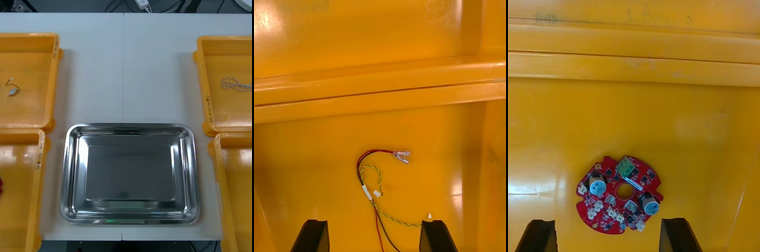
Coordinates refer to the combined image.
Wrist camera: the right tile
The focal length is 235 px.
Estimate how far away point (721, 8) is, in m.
0.20
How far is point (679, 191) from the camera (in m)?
0.26
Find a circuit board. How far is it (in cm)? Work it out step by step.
Pixel: (619, 195)
Edges: (578, 195), (661, 195)
Size in the image = 661 - 578 = 83 px
Real size ≈ 9.1 cm
Distance from the camera = focal length * real size / size in the image = 235 * 9.1 / 83 = 25.8 cm
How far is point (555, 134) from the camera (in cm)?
22.6
